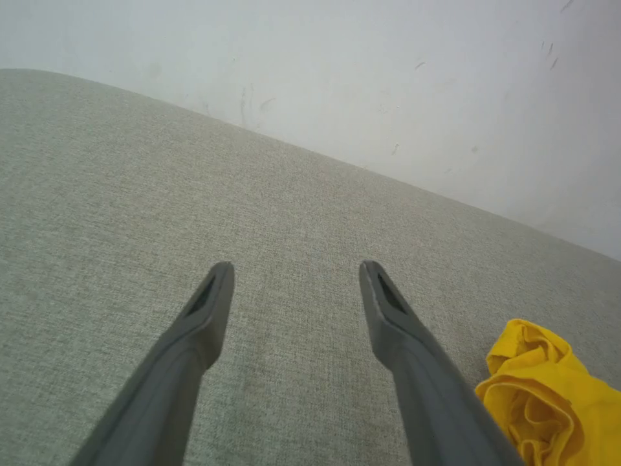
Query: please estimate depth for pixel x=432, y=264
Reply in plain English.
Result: That's 27.6 centimetres.
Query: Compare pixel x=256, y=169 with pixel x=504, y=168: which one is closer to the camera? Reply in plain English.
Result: Pixel x=256, y=169 is nearer.
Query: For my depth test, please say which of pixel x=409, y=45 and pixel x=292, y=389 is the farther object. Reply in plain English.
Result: Pixel x=409, y=45 is the farther one.
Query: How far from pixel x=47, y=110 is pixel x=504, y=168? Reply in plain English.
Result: Straight line: 65.0 centimetres.
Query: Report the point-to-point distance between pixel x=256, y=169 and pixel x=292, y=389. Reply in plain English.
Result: roughly 21.0 centimetres
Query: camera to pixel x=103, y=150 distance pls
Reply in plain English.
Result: 26.4 centimetres, roughly.
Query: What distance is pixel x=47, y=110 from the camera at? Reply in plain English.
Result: Maybe 29.2 centimetres.
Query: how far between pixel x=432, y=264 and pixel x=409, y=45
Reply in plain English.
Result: 34.8 centimetres or so.
